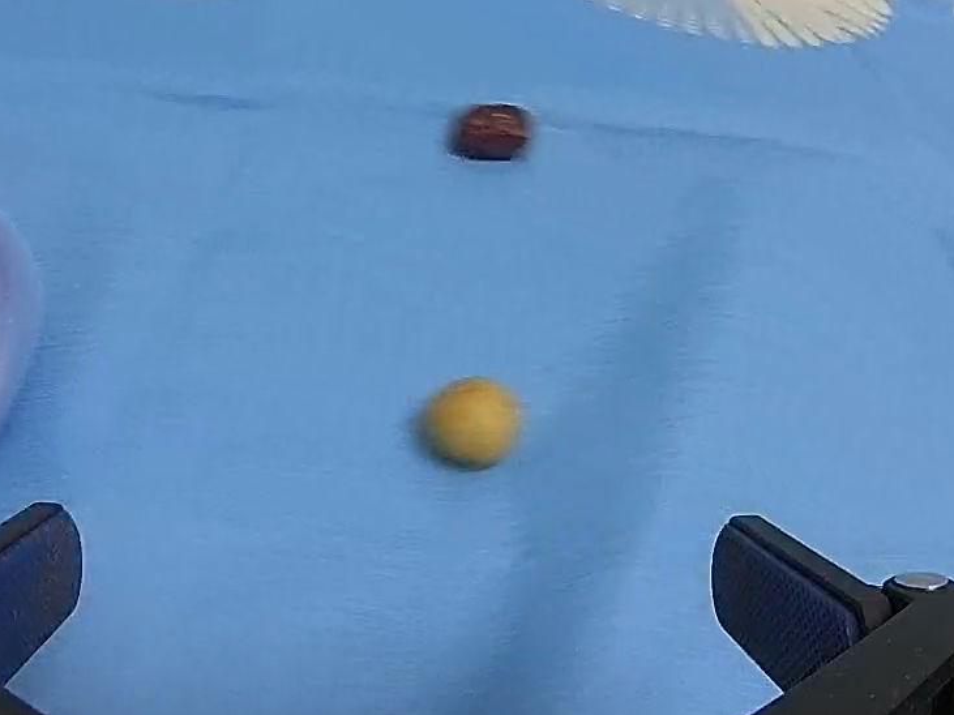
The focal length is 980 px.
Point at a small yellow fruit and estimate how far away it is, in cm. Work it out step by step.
Pixel: (474, 418)
Edges: (428, 402), (514, 440)
Apparent span = sqrt((514 - 428)^2 + (440 - 402)^2) = 94 px
True span ≈ 2.7 cm
Depth = focal length * true span / apparent span = 980 * 2.7 / 94 = 28.1 cm
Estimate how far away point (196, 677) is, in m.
0.219
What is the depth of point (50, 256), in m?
0.339
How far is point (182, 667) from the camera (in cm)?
22.1
